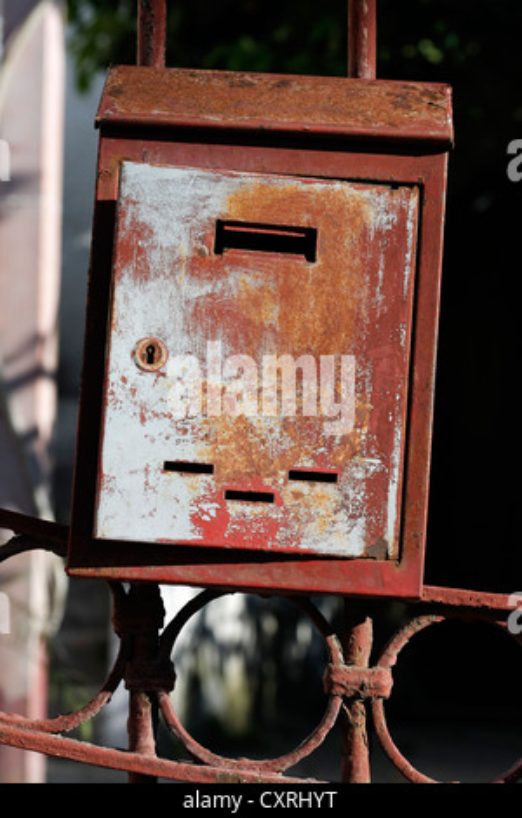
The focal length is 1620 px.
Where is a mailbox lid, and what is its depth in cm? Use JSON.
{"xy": [277, 105], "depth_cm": 105.8}
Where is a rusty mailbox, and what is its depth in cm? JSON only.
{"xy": [261, 333], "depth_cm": 102.8}
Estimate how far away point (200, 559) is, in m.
1.048
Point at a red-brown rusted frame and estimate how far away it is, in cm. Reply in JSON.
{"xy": [420, 376], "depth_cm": 104.8}
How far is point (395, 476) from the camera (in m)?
1.036
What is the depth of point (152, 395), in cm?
102.3
